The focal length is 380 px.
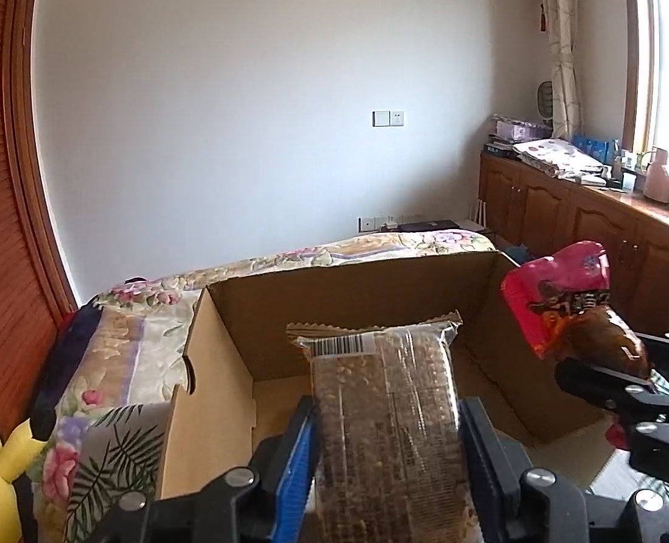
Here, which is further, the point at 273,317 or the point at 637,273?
the point at 637,273

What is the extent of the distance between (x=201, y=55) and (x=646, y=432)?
6.505 feet

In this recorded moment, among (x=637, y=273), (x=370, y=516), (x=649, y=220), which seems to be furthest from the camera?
(x=637, y=273)

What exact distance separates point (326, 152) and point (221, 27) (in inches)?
34.78

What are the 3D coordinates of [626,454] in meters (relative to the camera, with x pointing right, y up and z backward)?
(0.271, -0.170, -0.242)

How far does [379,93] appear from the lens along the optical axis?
1800 mm

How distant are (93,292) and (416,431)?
2.322 meters

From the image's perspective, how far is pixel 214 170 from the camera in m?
1.806

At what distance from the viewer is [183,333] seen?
0.920 m

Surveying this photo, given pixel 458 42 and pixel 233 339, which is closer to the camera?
pixel 233 339

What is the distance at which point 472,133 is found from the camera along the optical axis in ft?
6.501

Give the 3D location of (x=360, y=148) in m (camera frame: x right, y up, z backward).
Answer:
(0.124, 0.653, -1.917)

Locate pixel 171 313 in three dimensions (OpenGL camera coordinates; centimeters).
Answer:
(-47.2, -10.9, -100.6)

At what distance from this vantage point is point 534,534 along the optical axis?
52 millimetres

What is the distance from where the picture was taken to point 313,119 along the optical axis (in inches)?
71.04

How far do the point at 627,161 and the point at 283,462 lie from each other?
190.3 centimetres

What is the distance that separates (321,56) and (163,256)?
1.320m

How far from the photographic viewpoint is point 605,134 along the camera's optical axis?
146.8 cm

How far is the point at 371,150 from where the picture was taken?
1933mm

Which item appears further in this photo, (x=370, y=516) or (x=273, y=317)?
(x=273, y=317)

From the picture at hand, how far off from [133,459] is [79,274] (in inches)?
79.46

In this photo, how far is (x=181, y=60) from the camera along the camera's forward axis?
1.519 m

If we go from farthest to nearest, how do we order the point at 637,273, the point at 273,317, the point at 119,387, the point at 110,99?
the point at 110,99 → the point at 637,273 → the point at 119,387 → the point at 273,317
